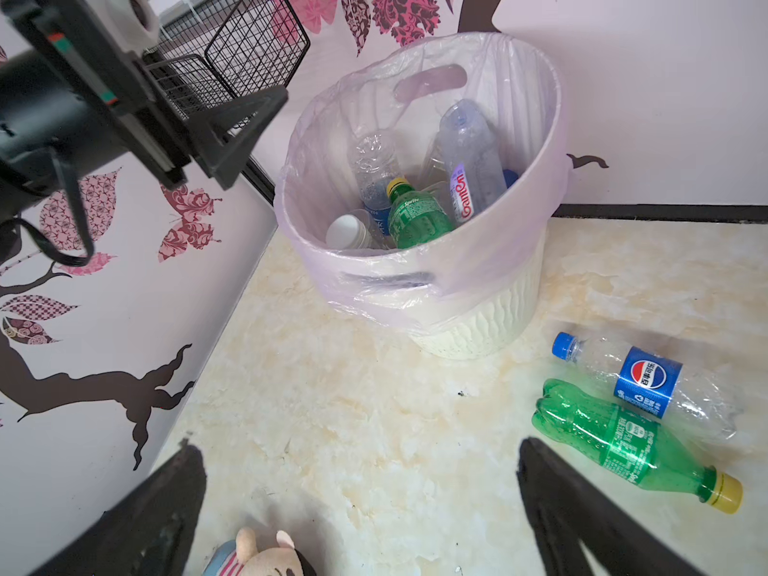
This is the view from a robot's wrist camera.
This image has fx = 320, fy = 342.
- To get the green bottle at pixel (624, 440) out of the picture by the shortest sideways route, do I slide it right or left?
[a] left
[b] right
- [b]
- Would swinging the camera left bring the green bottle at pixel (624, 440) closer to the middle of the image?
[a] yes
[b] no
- [b]
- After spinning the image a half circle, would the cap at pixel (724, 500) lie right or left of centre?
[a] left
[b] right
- [a]
